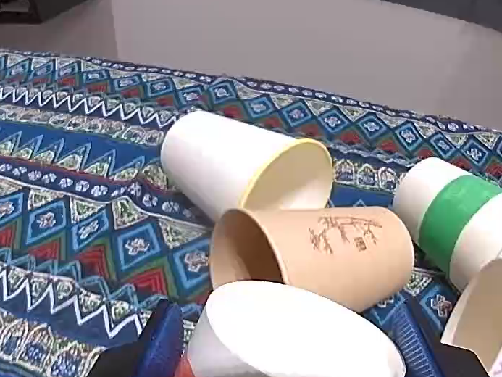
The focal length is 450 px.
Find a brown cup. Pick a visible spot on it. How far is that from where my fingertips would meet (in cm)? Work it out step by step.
Where the fingertips would meet: pixel (284, 320), depth ≈ 12.9 cm
Brown cup: pixel (353, 253), depth ≈ 19.6 cm
Ahead = object depth - fingertip depth = 19.6 - 12.9 = 6.7 cm
Right of the fingertips ≈ 3.2 cm
Down from the fingertips ≈ -1.2 cm
Straight-line distance = √(ahead² + right² + down²) = √(6.7² + 3.2² + (-1.2)²) = 7.5 cm
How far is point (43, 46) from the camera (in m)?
1.080
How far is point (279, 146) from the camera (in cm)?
22.7
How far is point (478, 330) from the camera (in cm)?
20.4
